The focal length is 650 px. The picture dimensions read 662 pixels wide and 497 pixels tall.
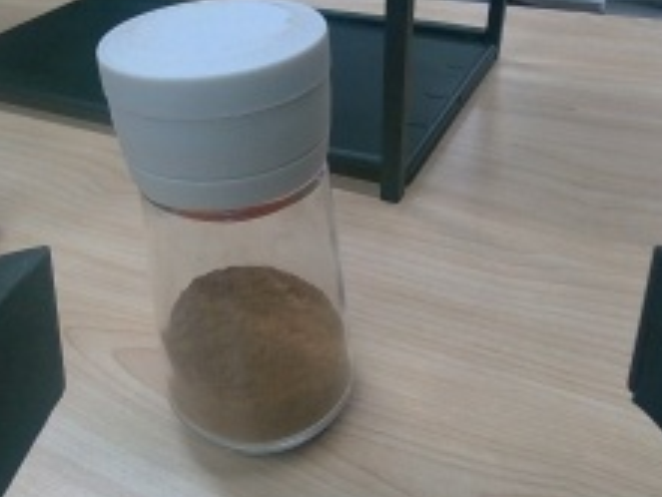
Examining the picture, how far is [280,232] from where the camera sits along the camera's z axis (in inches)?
6.85

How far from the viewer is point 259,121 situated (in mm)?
146

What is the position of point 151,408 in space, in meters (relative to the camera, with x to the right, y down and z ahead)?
(-0.069, 0.061, 0.246)

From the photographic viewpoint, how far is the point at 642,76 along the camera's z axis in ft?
1.561

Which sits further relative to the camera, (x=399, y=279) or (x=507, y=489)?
(x=399, y=279)

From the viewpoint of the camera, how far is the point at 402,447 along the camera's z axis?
0.236 m

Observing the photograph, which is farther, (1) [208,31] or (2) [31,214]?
(2) [31,214]

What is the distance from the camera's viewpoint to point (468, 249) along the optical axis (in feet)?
1.062

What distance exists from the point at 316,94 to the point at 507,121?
0.987 feet

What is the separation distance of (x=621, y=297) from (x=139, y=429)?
8.34 inches

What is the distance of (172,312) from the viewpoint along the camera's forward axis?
191mm

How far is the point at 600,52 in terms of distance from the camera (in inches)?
20.09

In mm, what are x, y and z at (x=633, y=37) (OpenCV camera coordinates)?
(242, -170, 533)

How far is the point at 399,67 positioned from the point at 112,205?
17.3 centimetres

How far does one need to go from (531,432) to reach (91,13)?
54.7cm

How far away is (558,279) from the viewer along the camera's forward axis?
12.05 inches

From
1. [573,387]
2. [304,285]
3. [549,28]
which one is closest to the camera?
[304,285]

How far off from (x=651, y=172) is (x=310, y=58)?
0.294 m

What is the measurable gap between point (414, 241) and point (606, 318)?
0.094m

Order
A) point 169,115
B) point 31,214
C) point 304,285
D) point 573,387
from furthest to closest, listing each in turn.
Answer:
1. point 31,214
2. point 573,387
3. point 304,285
4. point 169,115

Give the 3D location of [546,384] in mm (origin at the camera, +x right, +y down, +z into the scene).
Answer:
(83, 52, 258)

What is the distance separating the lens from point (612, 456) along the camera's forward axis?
0.233 meters
